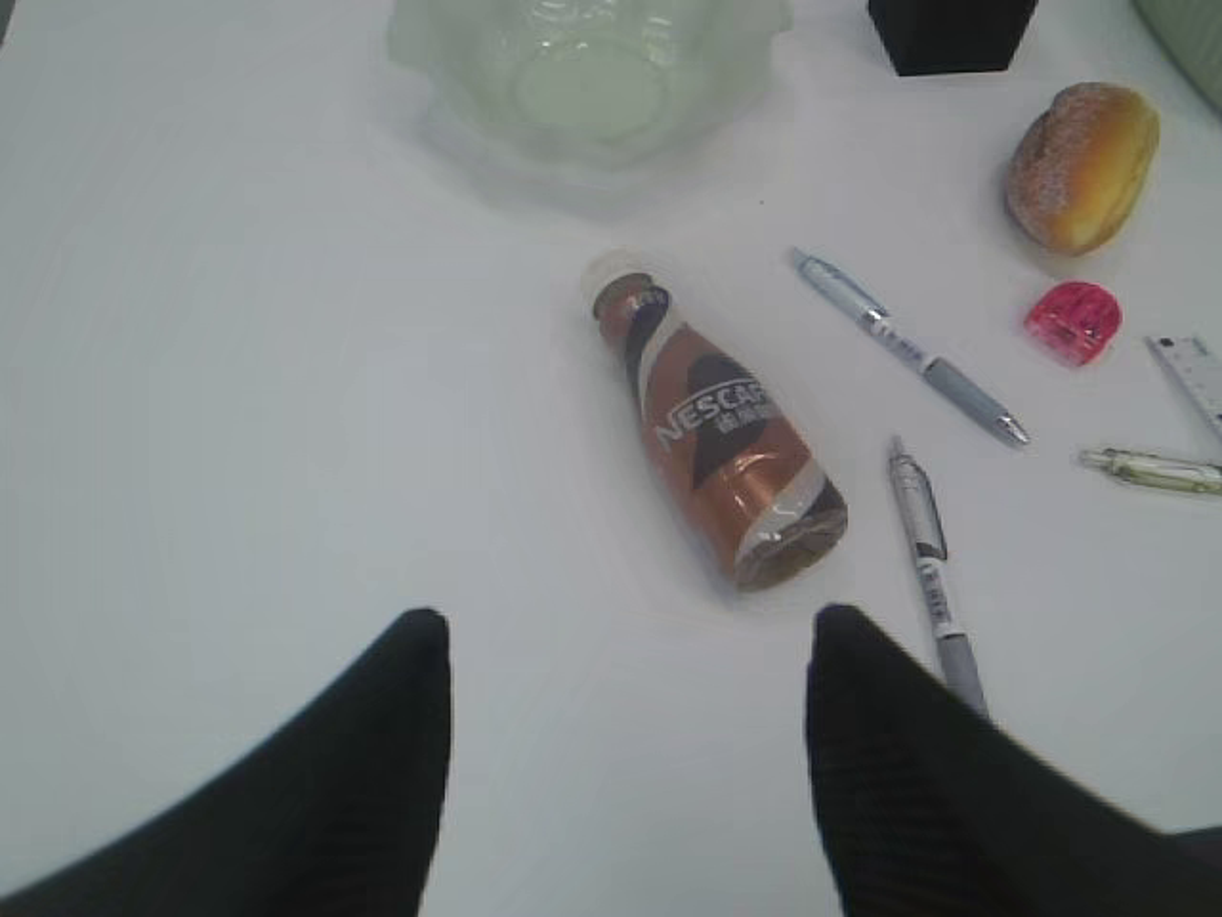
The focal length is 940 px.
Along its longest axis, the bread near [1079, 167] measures 3.5 inches.
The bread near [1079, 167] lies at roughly 18.3 inches from the camera.
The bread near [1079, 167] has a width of 2.5 inches.
